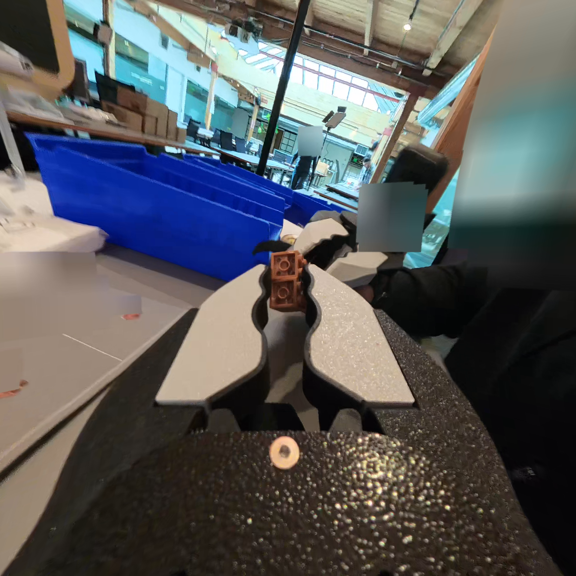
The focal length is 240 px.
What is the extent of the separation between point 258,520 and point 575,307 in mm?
315

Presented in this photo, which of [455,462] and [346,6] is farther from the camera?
[346,6]

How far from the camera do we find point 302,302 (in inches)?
5.19

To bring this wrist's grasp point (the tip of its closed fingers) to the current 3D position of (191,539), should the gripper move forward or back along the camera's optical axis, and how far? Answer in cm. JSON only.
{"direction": "back", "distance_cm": 10.4}

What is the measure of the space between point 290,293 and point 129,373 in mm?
82

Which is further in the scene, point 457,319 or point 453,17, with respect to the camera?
point 453,17

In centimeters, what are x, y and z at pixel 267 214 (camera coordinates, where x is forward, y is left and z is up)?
(47.9, 4.1, 14.5)

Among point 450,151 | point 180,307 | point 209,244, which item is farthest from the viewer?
point 450,151

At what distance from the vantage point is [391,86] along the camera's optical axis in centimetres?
458.5

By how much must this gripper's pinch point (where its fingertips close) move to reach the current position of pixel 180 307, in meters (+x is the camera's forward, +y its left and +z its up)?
(0.116, 0.115, -0.032)

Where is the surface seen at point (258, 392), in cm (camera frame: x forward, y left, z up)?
(7.3, 0.9, -3.1)

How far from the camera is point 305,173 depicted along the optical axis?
279.3cm

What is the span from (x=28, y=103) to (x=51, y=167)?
1750mm

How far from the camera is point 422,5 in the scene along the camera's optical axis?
3335mm

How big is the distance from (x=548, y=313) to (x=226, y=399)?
31.9cm

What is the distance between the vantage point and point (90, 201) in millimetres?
294

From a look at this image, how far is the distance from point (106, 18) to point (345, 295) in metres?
7.46

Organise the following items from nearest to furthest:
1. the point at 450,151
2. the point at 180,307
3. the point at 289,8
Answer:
the point at 180,307 < the point at 450,151 < the point at 289,8

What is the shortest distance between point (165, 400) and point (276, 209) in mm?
455

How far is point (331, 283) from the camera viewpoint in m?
0.11

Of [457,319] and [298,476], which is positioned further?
[457,319]

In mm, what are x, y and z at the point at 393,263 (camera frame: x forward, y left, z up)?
(212, -92, 21)

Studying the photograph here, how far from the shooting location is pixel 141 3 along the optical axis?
467.7 centimetres

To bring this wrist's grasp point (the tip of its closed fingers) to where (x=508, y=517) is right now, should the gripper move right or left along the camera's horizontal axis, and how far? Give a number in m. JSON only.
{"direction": "right", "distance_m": 0.041}

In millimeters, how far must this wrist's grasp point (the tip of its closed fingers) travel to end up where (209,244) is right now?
199

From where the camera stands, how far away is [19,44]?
0.32m

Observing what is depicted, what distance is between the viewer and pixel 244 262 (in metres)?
0.32
